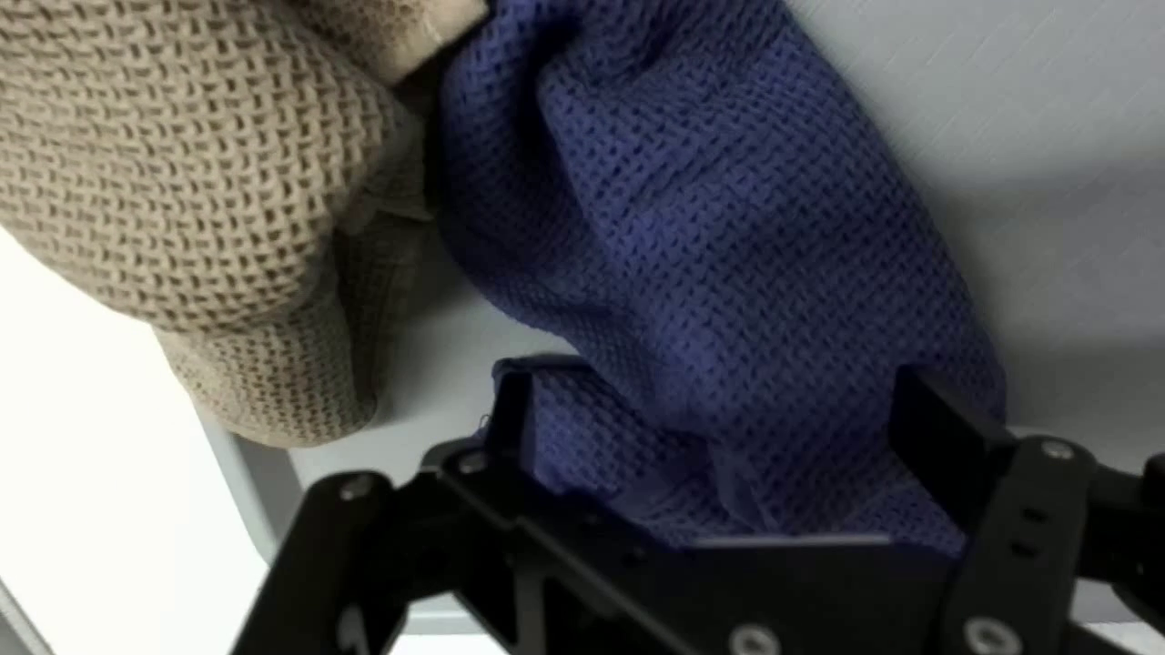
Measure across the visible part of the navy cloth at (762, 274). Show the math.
Actual size ≈ 14.5 cm
Edges: (468, 274), (958, 274)
Size in the image = 958 − 468 = 490 px
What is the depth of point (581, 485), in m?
0.190
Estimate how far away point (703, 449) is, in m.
0.171
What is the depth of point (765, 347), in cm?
16.0
